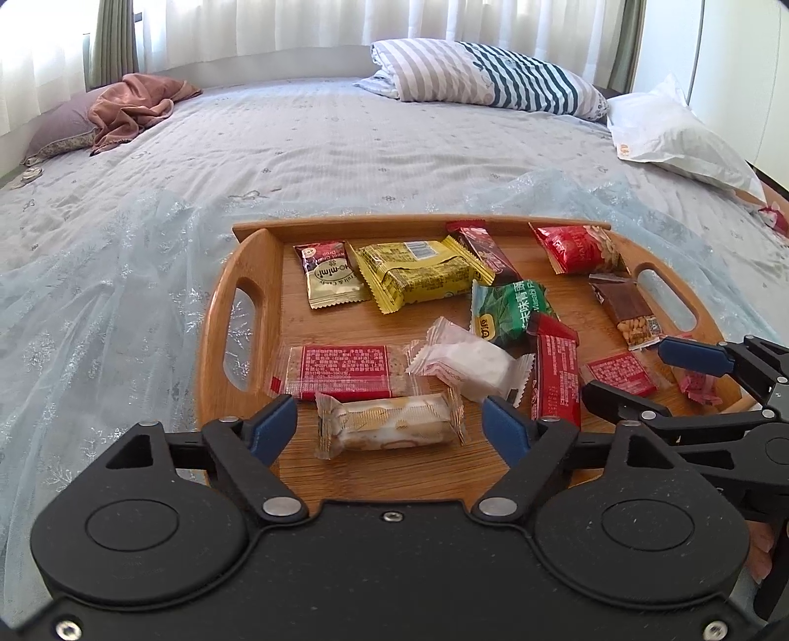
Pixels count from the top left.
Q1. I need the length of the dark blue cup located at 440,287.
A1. I can't tell, because I don't see any dark blue cup.

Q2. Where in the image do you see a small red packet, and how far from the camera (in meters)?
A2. 621,372, 0.203 m

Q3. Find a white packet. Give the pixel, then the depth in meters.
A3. 468,364, 0.186 m

